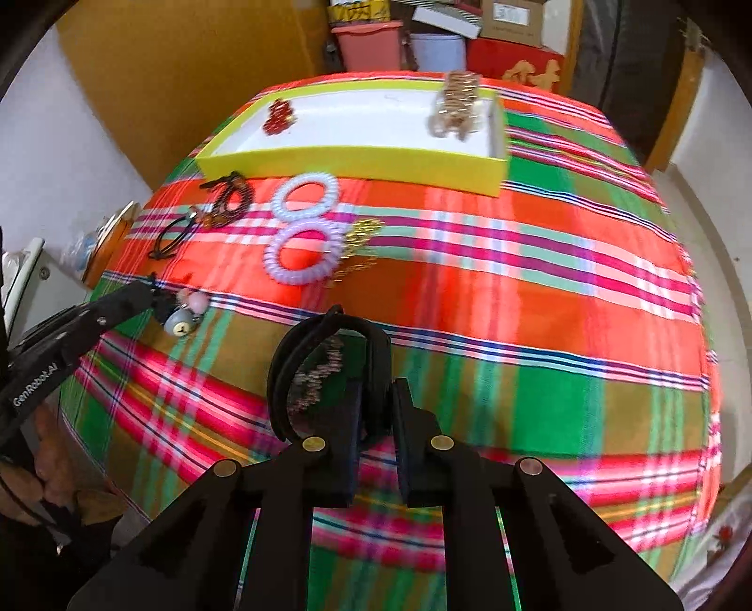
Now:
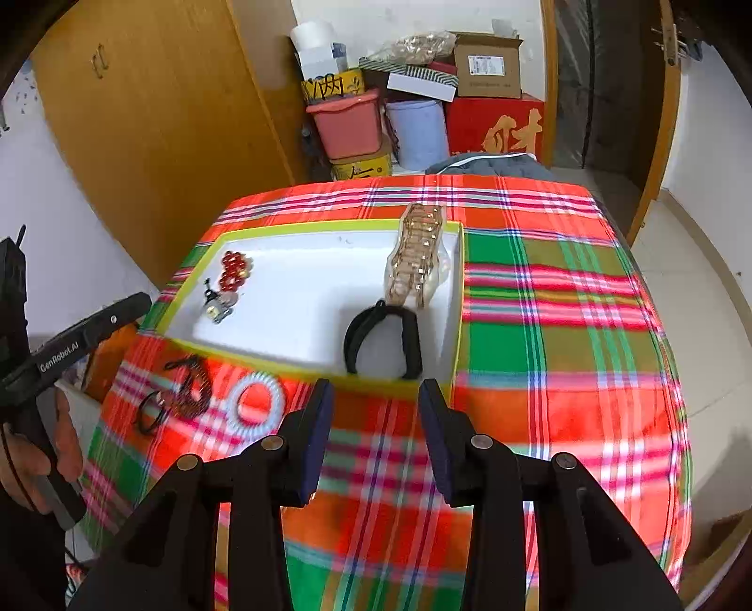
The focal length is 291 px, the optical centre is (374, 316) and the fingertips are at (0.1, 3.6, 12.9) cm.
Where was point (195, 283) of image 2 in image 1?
[239, 126]
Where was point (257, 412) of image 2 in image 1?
[307, 203]
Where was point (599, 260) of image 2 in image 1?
[610, 150]
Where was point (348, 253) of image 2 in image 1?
[394, 108]
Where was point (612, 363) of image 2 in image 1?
[629, 208]
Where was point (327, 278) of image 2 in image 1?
[374, 121]
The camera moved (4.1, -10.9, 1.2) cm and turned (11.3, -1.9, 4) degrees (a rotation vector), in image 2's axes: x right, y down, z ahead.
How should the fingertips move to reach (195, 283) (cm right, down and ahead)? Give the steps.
In image 1: (239, 126)
Lens distortion: too large to triangulate
Depth ~ 27.3 cm
Right of the camera ~ -19.5 cm
Down from the camera ~ -3.6 cm
From the fingertips = (right, down, depth) - fingertips = (-19.5, -3.6, 27.3) - (0.1, 3.6, 12.9) = (-19.6, -7.2, 14.4) cm
Would the fingertips close on that exact spot? no
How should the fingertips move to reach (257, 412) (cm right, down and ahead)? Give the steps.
In image 1: (307, 203)
Lens distortion: too large to triangulate
Depth ~ 19.3 cm
Right of the camera ~ -8.6 cm
Down from the camera ~ 7.1 cm
From the fingertips = (right, down, depth) - fingertips = (-8.6, 7.1, 19.3) - (0.1, 3.6, 12.9) = (-8.7, 3.5, 6.4) cm
Would the fingertips close on that exact spot? no
